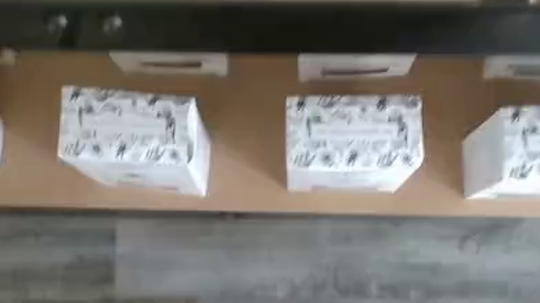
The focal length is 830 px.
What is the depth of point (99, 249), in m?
1.019
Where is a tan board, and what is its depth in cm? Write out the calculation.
Pixel: (244, 103)
Edge pixels: (219, 211), (221, 78)
Size in the image = sqrt((221 - 219)**2 + (211 - 78)**2) = 133 px
Real size ~ 15.3 cm
Distance from the camera = focal length * real size / size in the image = 830 * 15.3 / 133 = 95.5 cm
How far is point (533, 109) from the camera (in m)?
0.749
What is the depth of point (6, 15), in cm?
31.2
